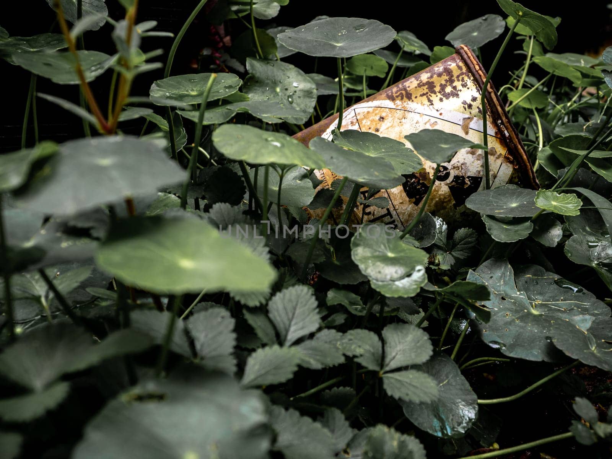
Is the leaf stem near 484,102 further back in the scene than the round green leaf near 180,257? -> Yes.
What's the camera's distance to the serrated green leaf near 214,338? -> 24.6 cm.
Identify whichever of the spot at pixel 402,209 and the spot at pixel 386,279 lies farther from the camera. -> The spot at pixel 402,209.
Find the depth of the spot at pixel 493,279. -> 37.9 cm.
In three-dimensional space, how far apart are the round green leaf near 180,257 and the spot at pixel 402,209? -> 23.4 cm.
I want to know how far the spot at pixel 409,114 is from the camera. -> 41.7 cm.
